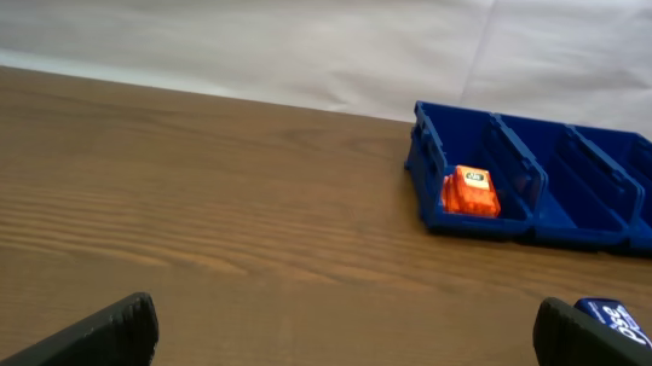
Q1. How far off is the point at 115,205 from whoever took this picture? No need to be exact. Spell it out.
A1. three hundred sixty-seven millimetres

Q2. How far off is the point at 244,269 from whoever took this picture? No need to be exact. Spell it out.
A2. three hundred twenty-two millimetres

Q3. How far off is the point at 525,91 from whoever took this picture? No need to be exact. Spell it out.
A3. five hundred seventy-seven millimetres

Q4. How far off is the point at 217,298 from whoever took this picture? No need to be exact. Spell it out.
A4. two hundred ninety-six millimetres

Q5. How far off is the point at 57,180 from whoever took this picture? No need to be exact. Spell it out.
A5. three hundred eighty-four millimetres

Q6. How far off is the point at 453,93 from whoever took this picture? No need to be exact. Spell it out.
A6. five hundred eighty-three millimetres

Q7. what depth is the point at 381,186 at
No need to be exact. Spell it out.
A7. four hundred fifty-five millimetres

